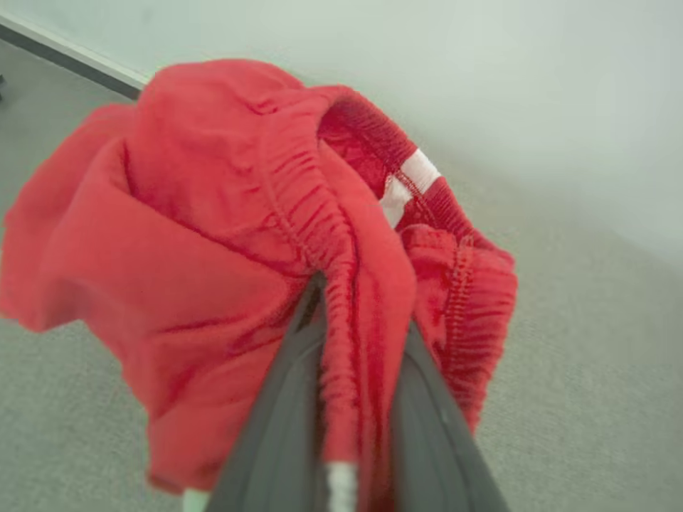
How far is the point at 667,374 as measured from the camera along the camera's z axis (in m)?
0.26

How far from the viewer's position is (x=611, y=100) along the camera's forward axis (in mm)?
380

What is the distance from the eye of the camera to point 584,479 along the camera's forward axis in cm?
20.2

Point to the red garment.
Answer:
[202,214]

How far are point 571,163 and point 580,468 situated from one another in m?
0.39

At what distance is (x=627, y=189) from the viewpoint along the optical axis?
452 mm

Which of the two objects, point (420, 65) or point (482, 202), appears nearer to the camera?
point (482, 202)

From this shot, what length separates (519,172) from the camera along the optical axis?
19.00 inches

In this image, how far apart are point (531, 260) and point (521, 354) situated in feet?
0.28

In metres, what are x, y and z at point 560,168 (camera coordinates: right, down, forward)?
(0.294, -0.118, 0.460)

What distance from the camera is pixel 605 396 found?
233 mm

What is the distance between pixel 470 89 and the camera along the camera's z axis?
42.0cm

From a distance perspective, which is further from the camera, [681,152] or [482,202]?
[681,152]

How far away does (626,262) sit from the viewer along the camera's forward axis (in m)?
0.32

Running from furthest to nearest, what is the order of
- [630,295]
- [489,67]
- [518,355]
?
[489,67] > [630,295] > [518,355]

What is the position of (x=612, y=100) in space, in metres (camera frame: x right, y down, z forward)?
(0.303, -0.174, 0.380)

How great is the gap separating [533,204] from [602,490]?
22.9cm

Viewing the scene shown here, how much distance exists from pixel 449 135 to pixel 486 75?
88mm
